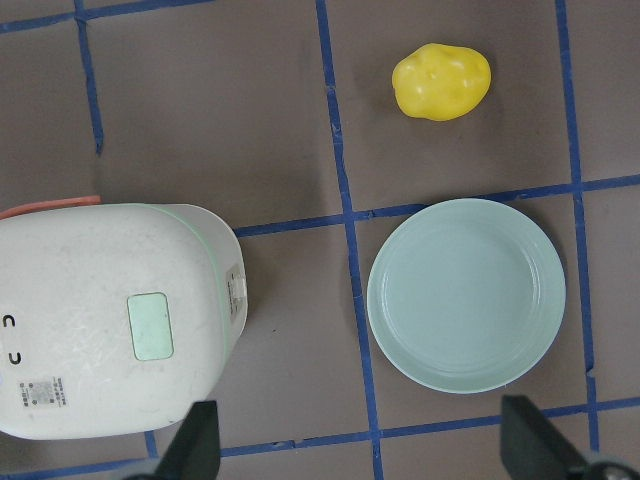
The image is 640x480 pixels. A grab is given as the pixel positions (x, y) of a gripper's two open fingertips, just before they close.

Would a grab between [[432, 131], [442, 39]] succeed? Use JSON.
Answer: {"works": true}

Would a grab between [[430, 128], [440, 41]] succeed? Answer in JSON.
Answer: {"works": true}

